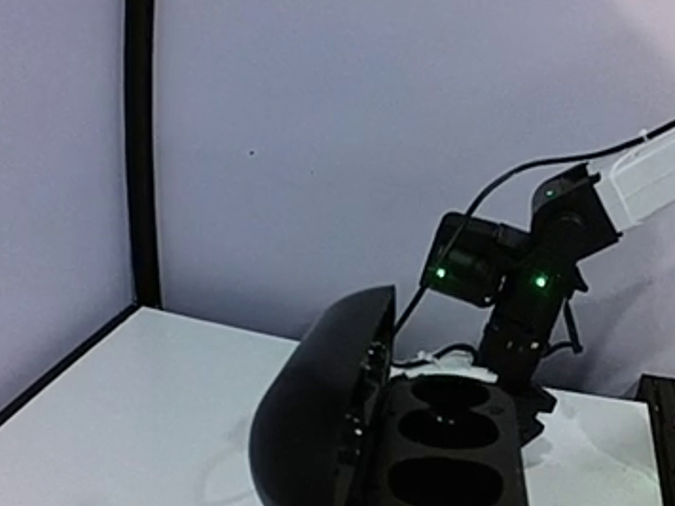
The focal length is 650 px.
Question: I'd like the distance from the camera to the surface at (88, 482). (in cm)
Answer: 59.3 cm

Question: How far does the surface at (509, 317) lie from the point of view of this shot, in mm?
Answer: 545 mm

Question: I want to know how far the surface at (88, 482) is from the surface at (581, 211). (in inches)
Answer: 20.7 in

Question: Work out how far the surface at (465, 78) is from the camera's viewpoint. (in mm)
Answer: 727 mm

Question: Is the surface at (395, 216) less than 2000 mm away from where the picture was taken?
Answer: yes

